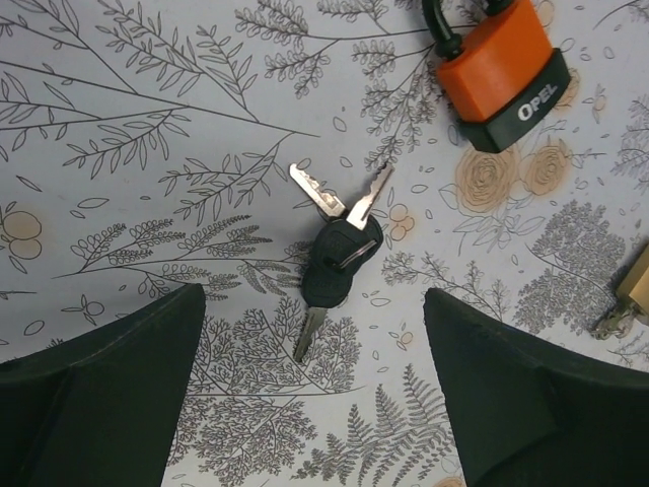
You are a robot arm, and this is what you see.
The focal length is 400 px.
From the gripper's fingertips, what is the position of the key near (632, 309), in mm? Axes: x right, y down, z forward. 222, 26, 125
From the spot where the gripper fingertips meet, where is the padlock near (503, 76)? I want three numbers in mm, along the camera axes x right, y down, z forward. 72, -83, 0
